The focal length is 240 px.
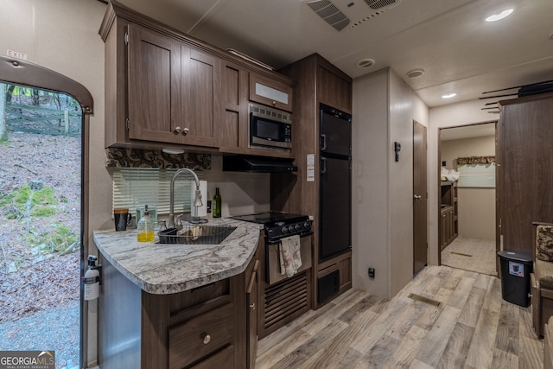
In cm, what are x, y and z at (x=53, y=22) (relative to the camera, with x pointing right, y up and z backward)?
(-147, 107, -161)

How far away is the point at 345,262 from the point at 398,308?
69cm

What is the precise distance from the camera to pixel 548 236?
8.05 ft

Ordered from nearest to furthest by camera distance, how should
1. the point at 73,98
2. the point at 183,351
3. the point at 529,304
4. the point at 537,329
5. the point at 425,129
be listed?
the point at 183,351, the point at 73,98, the point at 537,329, the point at 529,304, the point at 425,129

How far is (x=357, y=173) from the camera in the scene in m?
2.96

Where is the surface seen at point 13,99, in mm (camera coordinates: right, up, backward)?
(-1655, 533, -1530)

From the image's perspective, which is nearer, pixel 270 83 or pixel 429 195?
pixel 270 83

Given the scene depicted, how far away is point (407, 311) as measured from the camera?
2.49 m

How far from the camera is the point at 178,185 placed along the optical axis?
2217 millimetres

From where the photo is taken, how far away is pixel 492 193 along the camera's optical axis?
5379 millimetres

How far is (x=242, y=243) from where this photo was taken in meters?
1.42

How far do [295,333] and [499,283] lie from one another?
9.55ft

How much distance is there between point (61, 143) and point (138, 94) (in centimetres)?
68

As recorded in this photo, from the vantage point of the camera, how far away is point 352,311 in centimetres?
248

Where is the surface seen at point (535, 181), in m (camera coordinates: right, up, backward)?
(2.98, 0.03, -2.80)

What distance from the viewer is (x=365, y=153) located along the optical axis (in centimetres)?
289

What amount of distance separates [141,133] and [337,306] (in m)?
2.44

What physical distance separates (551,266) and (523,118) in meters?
1.69

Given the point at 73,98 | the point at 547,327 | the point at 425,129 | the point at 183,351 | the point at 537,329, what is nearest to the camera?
the point at 183,351

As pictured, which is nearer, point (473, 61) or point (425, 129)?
point (473, 61)

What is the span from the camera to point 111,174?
1832mm

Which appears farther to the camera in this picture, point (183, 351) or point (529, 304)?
point (529, 304)

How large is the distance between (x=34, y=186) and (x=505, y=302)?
4453 millimetres
